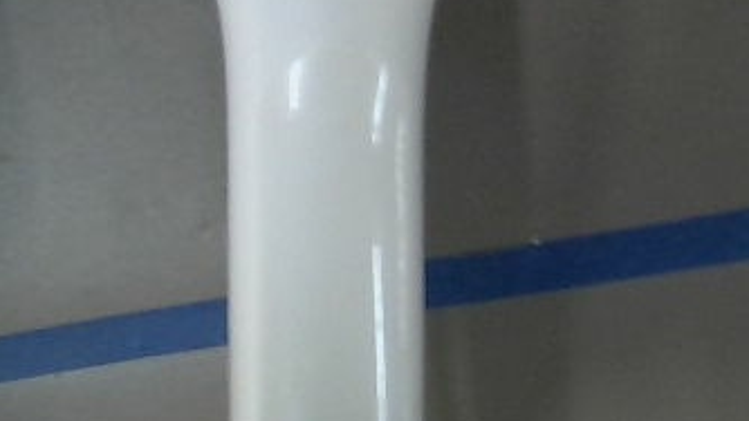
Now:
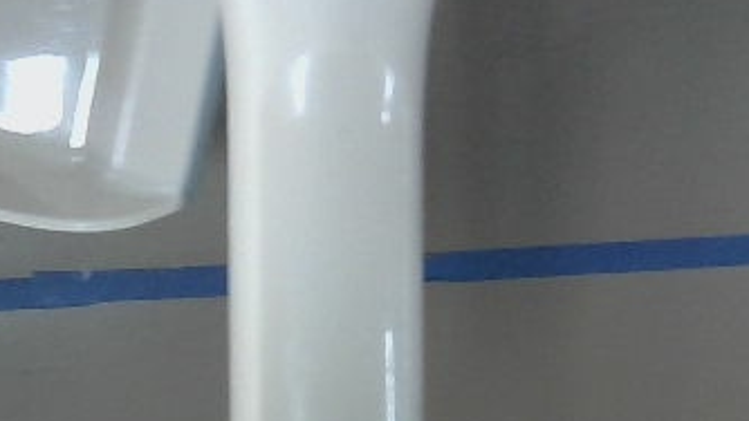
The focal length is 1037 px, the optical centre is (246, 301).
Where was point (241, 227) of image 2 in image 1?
moved
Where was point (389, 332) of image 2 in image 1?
moved
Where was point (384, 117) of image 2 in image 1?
moved
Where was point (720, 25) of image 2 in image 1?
out of view
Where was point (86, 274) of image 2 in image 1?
hidden
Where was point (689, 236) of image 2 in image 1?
out of view
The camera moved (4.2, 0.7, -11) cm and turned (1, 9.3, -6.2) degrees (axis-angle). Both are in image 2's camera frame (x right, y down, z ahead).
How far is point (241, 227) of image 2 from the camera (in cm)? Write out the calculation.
Match in image 1: it moved, so can't triangulate
Estimated depth ≈ 12.8 cm
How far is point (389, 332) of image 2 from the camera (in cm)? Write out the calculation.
Match in image 1: it moved, so can't triangulate
Estimated depth ≈ 12.5 cm
